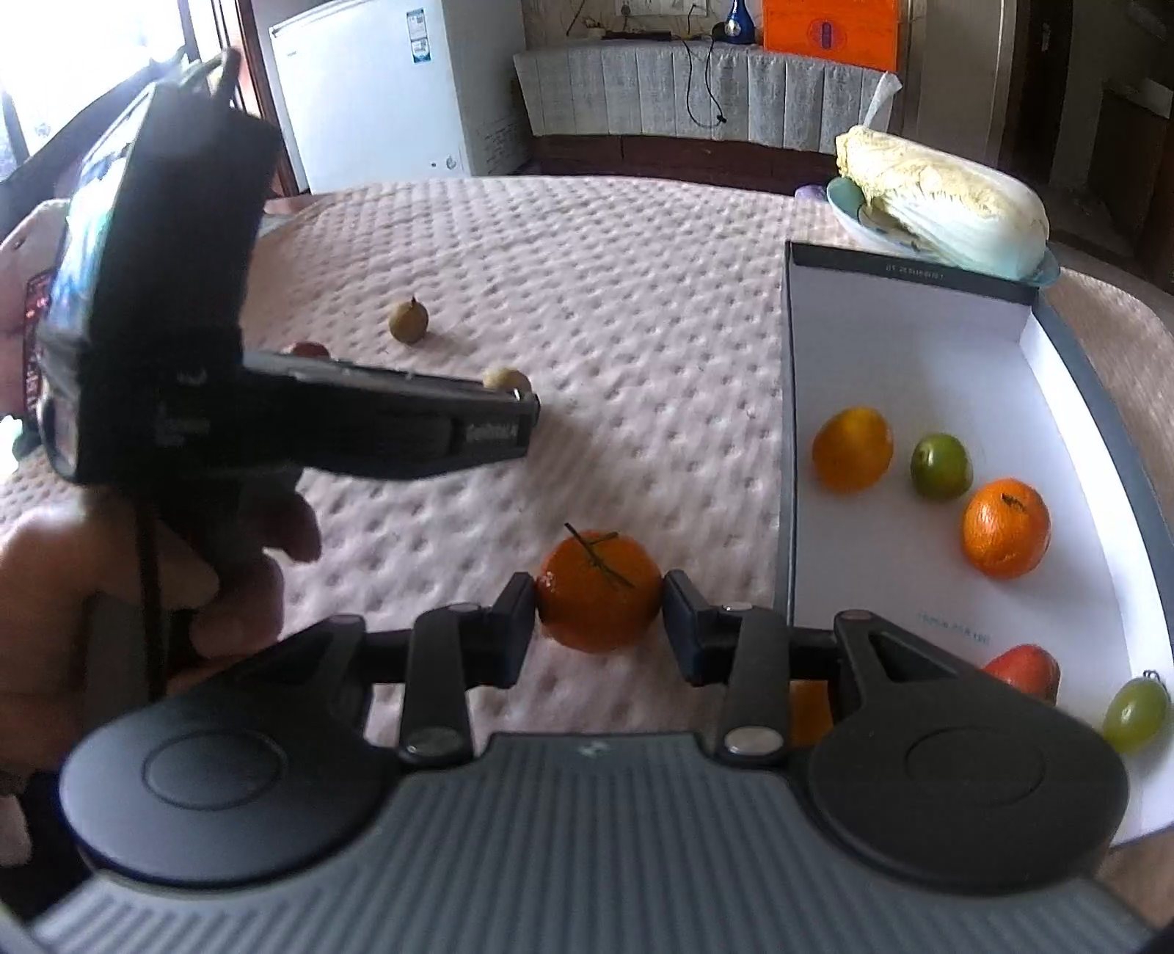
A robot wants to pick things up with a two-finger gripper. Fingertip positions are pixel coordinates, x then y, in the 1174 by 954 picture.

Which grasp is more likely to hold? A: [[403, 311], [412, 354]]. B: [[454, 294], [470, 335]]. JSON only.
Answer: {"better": "A", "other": "misses"}

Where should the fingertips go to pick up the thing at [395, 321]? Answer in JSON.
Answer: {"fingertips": [[374, 332], [447, 332]]}

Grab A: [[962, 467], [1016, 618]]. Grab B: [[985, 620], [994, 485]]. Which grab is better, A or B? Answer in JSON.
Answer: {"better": "B", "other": "blocked"}

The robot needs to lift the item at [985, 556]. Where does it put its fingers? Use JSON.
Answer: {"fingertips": [[915, 565], [1061, 545]]}

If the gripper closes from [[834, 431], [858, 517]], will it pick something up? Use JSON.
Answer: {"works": true}

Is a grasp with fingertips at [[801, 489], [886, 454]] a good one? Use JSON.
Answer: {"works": false, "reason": "blocked"}

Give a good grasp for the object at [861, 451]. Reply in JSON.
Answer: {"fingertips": [[822, 416], [880, 536]]}

